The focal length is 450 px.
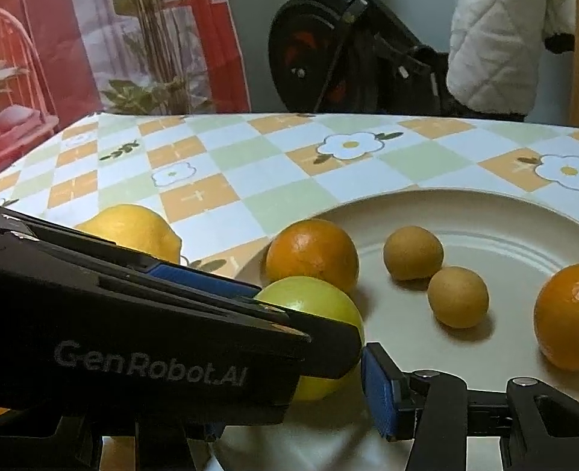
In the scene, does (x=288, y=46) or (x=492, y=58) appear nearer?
(x=492, y=58)

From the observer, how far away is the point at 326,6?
1.11 meters

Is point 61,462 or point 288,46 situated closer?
point 61,462

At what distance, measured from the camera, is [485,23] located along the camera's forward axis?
2.011 feet

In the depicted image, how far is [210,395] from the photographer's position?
0.08 m

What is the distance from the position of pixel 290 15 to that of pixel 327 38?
0.17 meters

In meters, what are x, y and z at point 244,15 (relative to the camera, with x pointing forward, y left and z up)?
(1.440, 0.163, 0.769)

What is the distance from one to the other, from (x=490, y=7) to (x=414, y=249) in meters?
0.59

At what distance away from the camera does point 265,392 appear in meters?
0.09

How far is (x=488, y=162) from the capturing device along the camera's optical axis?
0.32 metres

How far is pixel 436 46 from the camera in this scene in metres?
1.25

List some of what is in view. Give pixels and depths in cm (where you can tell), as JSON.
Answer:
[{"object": "green fruit", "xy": [317, 303]}, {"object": "plate", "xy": [534, 211], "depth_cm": 21.4}]

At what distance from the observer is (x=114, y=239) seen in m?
0.22

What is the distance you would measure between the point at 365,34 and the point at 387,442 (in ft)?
3.73

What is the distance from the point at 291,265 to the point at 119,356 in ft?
0.45

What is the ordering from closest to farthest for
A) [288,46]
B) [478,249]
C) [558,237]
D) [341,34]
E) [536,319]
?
[536,319]
[558,237]
[478,249]
[341,34]
[288,46]

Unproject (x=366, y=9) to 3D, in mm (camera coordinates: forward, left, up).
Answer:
(1053, -195, 586)

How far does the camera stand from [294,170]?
0.36 metres
